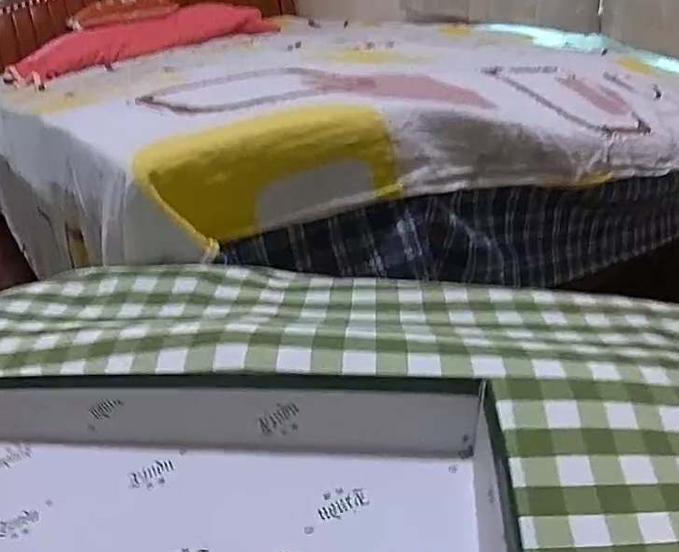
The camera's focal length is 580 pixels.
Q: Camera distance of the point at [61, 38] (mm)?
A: The point at [61, 38] appears at a camera distance of 1816 mm.
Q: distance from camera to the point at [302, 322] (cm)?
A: From where the picture was taken, the point at [302, 322] is about 29.2 cm away.
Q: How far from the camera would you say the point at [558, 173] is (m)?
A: From the viewpoint of this photo, the point at [558, 173] is 0.632 m away.
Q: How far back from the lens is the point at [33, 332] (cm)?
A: Looking through the camera, the point at [33, 332] is about 30.6 cm away.
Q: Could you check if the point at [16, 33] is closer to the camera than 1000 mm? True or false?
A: false
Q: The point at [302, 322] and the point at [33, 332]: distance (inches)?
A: A straight line from the point at [302, 322] to the point at [33, 332] would be 6.4 in long.
